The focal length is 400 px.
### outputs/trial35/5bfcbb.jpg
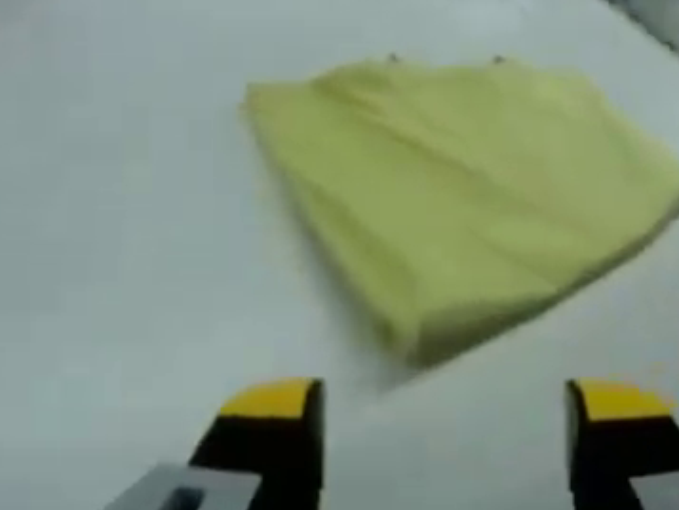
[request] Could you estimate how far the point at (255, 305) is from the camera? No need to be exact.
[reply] Around 18 cm.
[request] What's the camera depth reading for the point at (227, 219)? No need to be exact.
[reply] Around 21 cm.
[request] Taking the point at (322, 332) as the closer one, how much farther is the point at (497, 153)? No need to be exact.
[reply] Around 8 cm.
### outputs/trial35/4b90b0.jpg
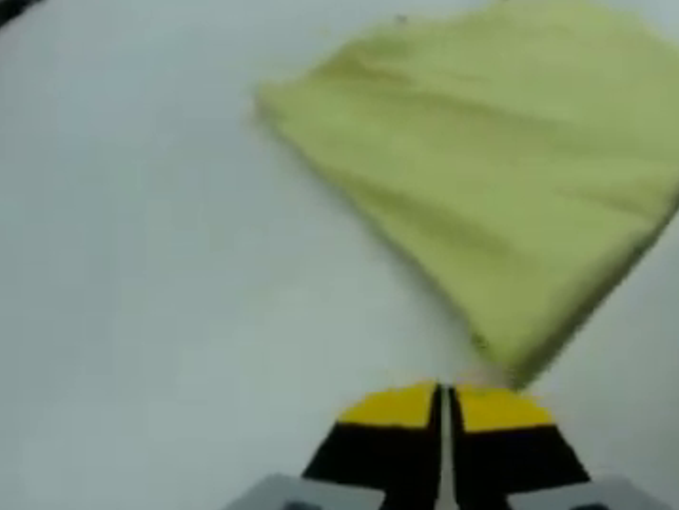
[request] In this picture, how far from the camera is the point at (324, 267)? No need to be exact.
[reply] Around 17 cm.
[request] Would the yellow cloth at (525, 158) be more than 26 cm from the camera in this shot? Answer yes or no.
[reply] No.
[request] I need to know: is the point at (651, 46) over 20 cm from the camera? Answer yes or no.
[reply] Yes.
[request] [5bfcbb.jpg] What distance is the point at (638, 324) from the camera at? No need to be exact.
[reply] Around 19 cm.
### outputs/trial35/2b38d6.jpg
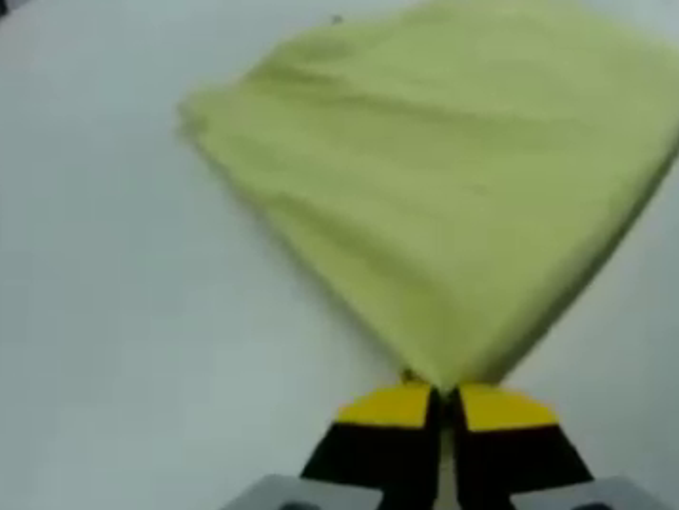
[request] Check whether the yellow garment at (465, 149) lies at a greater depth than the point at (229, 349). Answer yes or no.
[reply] Yes.
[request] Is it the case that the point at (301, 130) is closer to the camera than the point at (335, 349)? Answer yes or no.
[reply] No.
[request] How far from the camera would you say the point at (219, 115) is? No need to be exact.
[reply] Around 20 cm.
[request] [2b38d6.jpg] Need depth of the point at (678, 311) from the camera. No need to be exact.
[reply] Around 12 cm.
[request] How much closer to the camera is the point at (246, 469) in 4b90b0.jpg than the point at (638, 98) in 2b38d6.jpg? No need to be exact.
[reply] 7 cm.
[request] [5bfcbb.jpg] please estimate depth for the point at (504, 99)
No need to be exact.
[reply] Around 30 cm.
